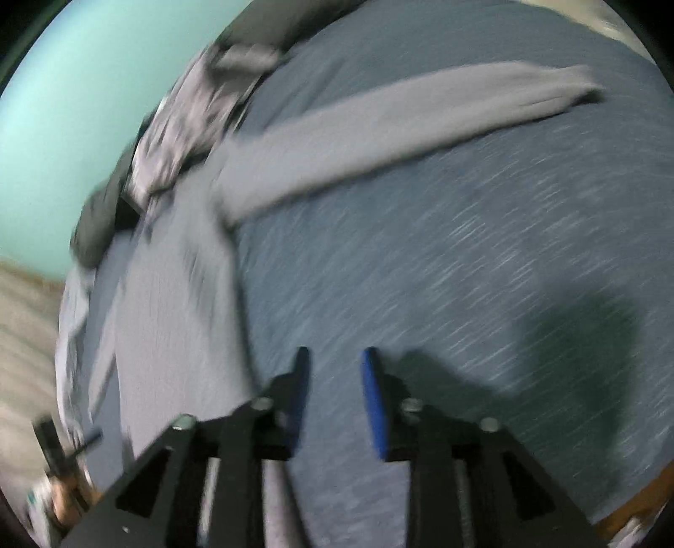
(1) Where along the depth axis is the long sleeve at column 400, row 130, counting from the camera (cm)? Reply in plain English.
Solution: From the lens, the long sleeve at column 400, row 130 is about 19.9 centimetres away.
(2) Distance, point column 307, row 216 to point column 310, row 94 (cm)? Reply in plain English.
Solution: Point column 310, row 94 lies at a distance from point column 307, row 216 of about 28.5 centimetres.
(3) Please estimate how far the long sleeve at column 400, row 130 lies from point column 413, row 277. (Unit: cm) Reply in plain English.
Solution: Measured in 3D, the distance from the long sleeve at column 400, row 130 to point column 413, row 277 is 14.4 centimetres.
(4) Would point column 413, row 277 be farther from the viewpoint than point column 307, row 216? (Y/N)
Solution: N
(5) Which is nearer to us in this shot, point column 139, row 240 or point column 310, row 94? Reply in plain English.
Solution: Measured from the camera, the closer of point column 139, row 240 and point column 310, row 94 is point column 310, row 94.
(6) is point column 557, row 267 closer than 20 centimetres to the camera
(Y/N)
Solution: Y
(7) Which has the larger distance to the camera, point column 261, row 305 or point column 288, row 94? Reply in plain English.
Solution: Given point column 261, row 305 and point column 288, row 94, the farther one from the lens is point column 288, row 94.
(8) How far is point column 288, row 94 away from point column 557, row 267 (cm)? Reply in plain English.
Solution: Measured point to point, point column 288, row 94 and point column 557, row 267 are 52.5 centimetres apart.
